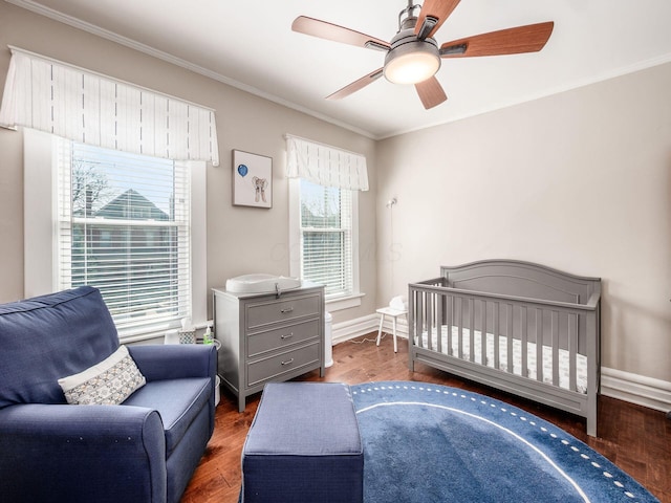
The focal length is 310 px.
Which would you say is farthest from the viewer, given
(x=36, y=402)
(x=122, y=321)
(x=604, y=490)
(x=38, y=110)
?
(x=122, y=321)

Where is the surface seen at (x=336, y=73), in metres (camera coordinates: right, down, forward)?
(0.00, -1.46, 2.54)

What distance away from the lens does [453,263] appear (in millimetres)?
3438

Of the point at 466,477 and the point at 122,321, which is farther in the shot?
the point at 122,321

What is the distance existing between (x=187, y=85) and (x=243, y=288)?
167cm

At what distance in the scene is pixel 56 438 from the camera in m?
1.08

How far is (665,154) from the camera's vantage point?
7.51 feet

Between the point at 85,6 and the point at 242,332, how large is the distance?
223 cm

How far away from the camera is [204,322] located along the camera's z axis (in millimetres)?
2531

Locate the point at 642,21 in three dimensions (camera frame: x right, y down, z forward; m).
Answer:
(1.90, -1.42, 1.91)

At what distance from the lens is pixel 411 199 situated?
148 inches

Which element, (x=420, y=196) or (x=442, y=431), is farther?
(x=420, y=196)

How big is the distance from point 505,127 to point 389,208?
5.00 feet

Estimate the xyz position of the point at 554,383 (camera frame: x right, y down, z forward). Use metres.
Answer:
(1.49, 0.90, 2.11)

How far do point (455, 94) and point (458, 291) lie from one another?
1.83 metres

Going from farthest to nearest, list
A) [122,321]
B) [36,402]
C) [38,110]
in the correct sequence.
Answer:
[122,321] > [38,110] > [36,402]

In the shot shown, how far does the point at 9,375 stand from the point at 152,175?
154 cm

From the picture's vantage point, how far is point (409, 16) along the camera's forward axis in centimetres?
154

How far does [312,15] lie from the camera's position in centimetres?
190

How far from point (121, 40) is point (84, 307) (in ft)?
5.94

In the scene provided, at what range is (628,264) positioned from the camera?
95.7 inches

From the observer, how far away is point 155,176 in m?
2.33

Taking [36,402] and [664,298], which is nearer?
[36,402]
